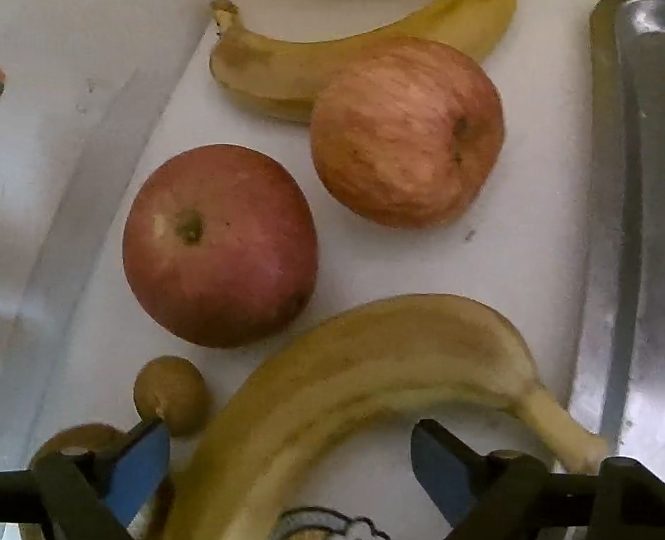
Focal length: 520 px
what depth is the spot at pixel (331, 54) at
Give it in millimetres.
206
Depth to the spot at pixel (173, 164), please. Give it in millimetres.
167
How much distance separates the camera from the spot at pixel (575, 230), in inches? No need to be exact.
7
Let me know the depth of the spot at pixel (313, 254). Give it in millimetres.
172
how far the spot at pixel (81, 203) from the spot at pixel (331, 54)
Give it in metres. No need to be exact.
0.14
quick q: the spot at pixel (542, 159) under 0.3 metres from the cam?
yes
